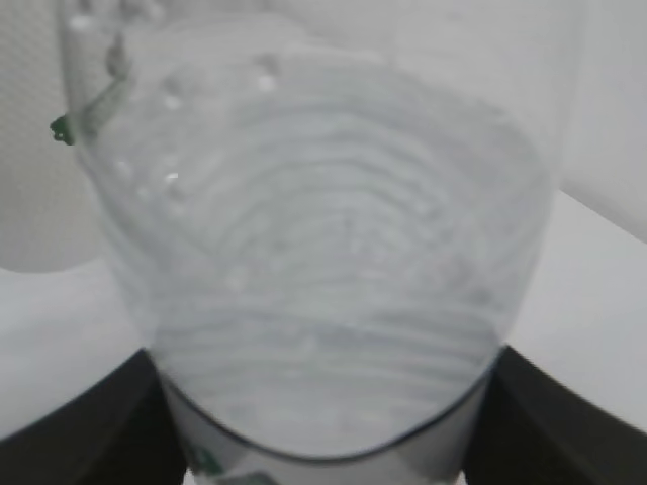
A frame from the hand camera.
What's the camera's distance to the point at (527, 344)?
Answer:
31.6 cm
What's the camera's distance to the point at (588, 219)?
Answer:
42.9 cm
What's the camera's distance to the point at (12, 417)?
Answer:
26.0 cm
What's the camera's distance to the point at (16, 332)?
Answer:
30.5 cm
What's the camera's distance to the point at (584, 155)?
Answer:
43.4 cm
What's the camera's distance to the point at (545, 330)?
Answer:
32.5 cm
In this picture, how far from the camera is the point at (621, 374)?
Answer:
30.0 cm
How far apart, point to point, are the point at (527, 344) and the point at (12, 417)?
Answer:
29.7 cm
